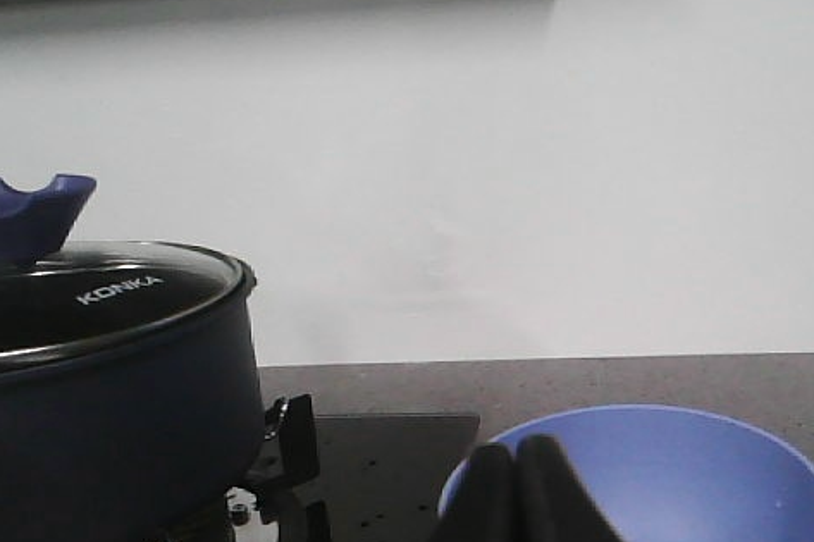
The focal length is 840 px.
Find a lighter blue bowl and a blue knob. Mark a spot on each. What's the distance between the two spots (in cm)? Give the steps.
Lighter blue bowl: pixel (685, 506), depth: about 37.9 cm
Blue knob: pixel (23, 214), depth: about 35.3 cm
Offset across the image: about 30.9 cm
Depth offset = 37.9 - 35.3 = 2.6 cm
Total distance = sqrt(offset across the image^2 + depth offset^2) = sqrt(30.9^2 + 2.6^2) = 31.0 cm
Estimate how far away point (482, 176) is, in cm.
62.4
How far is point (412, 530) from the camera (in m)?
0.433
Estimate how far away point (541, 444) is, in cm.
11.1
